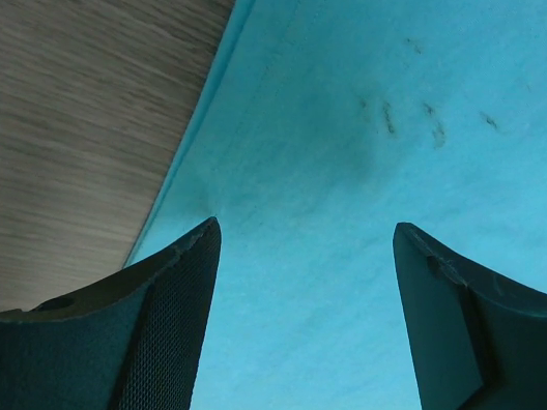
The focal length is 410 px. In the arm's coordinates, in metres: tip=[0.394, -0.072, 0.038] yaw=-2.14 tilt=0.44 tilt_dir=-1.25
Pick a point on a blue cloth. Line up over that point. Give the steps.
Blue cloth: at (443, 80)
Where the gripper would land: (294, 194)
Offset right in the image ~ 0.060 m
Offset up in the image ~ 0.045 m
Image right, in the arm's axes = (cos(yaw), sin(yaw)) = (cos(-2.14), sin(-2.14)) = (-0.539, -0.842)
Image up, in the arm's axes = (-sin(yaw), cos(yaw)) = (0.842, -0.539)
Move = offset right * image right + offset up * image up = 0.060 * (-0.539, -0.842) + 0.045 * (0.842, -0.539) = (0.006, -0.075) m
New position = tip + move = (0.394, -0.072) + (0.006, -0.075) = (0.400, -0.147) m
Length of the move = sqrt(0.006**2 + (-0.075)**2) = 0.075 m
Lined up before the move (within 0.02 m)? 0.075 >= 0.02, so no
